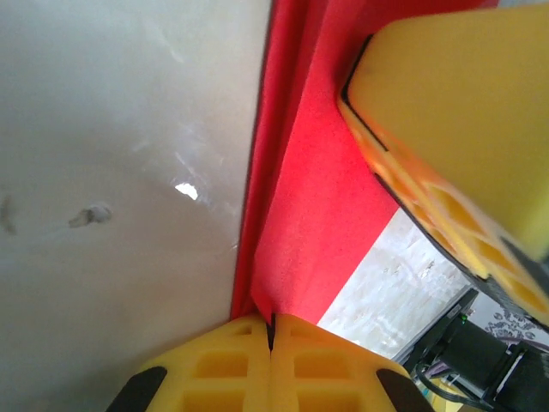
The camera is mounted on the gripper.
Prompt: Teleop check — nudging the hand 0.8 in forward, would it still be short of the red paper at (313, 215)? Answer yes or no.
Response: No.

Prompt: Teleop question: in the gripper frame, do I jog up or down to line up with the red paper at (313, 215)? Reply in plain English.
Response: In gripper coordinates, the vertical direction toward the red paper at (313, 215) is up.

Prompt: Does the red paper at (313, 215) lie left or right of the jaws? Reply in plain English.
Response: To center on the red paper at (313, 215), the arm must translate right.

